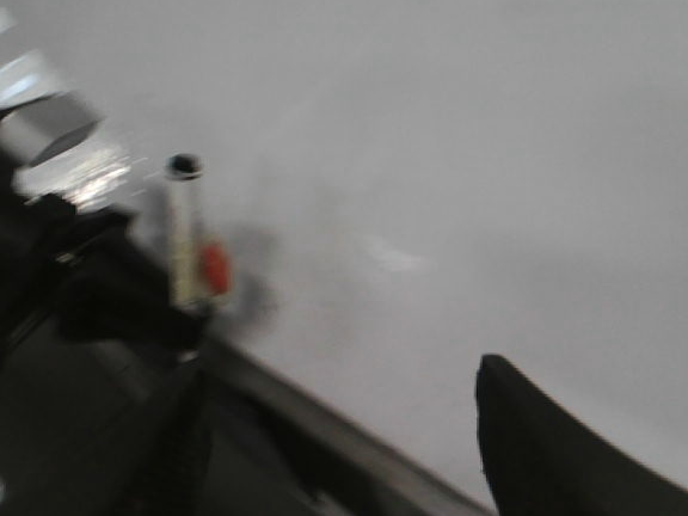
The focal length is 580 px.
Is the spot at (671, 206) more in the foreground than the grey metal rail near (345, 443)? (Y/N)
Y
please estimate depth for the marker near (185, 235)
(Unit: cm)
28.3
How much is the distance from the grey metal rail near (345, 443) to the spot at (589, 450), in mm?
246
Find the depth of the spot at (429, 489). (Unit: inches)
11.2
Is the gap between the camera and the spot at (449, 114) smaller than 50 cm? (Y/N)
Y
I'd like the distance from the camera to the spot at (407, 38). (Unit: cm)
31.8
